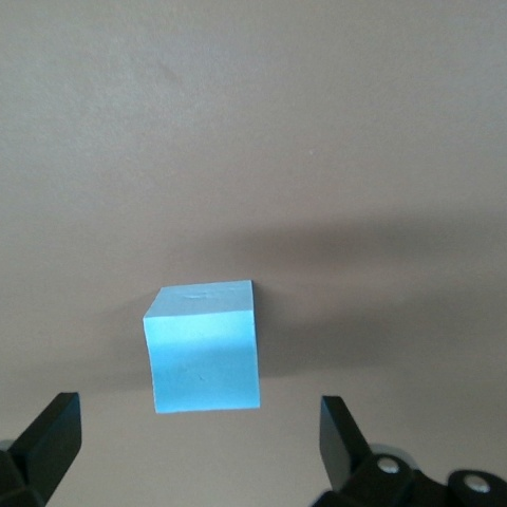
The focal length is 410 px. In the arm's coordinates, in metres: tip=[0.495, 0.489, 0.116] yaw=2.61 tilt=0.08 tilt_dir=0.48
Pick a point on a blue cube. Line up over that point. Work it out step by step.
Blue cube: at (204, 346)
Going straight down, the gripper lands at: (214, 343)
Error right in the picture ≈ -0.006 m
Error up in the picture ≈ -0.002 m
Picture right, in the arm's axes = (cos(yaw), sin(yaw)) = (cos(2.61), sin(2.61)) = (-0.862, 0.507)
Picture up, in the arm's axes = (-sin(yaw), cos(yaw)) = (-0.507, -0.862)
Move = error right · picture right + error up · picture up = -0.006 · (-0.862, 0.507) + (-0.002) · (-0.507, -0.862) = (0.006, -0.001) m
Target = tip + move = (0.495, 0.489) + (0.006, -0.001) = (0.501, 0.488) m
Length of the move = √(0.006² + (-0.001)²) = 0.006 m
Lined up before the move (within 0.02 m)? 0.006 < 0.02, so yes
